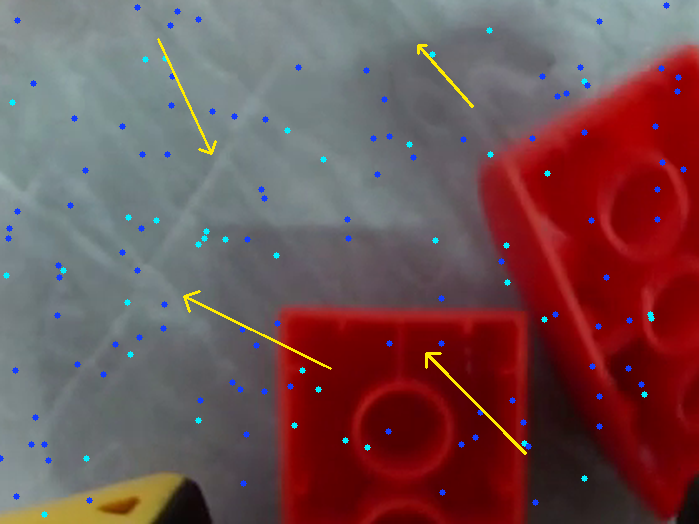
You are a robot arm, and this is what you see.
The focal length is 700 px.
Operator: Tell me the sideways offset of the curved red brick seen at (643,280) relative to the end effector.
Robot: 2.3 cm right
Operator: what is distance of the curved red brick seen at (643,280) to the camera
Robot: 9.0 cm
